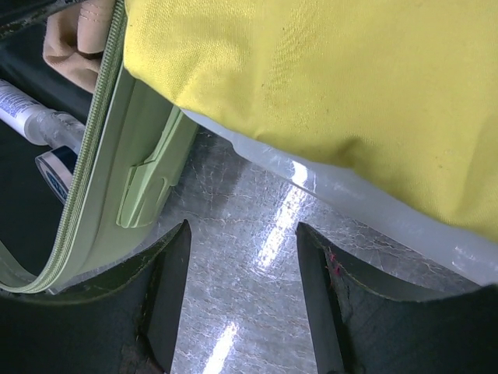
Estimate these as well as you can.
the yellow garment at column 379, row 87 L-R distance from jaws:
Right: 4.4 cm.
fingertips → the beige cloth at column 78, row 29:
12.6 cm.
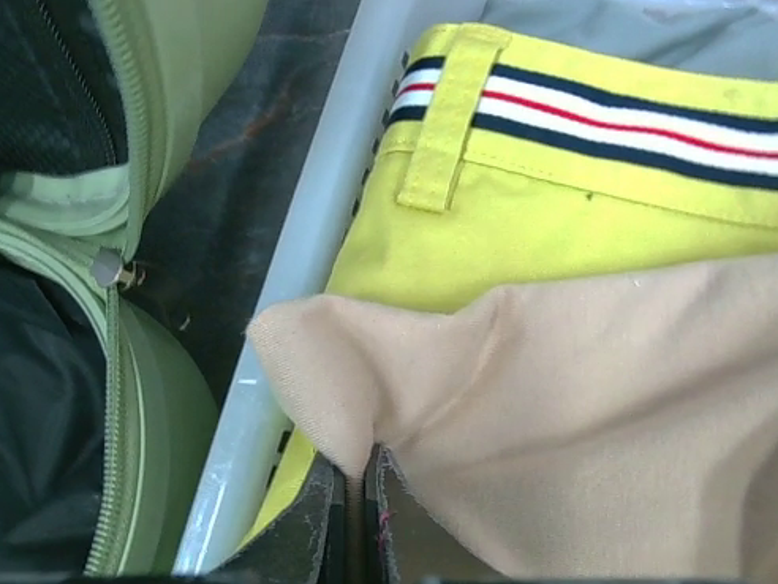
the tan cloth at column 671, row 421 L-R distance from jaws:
Right: 7.1 cm.
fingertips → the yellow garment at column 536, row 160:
8.6 cm.
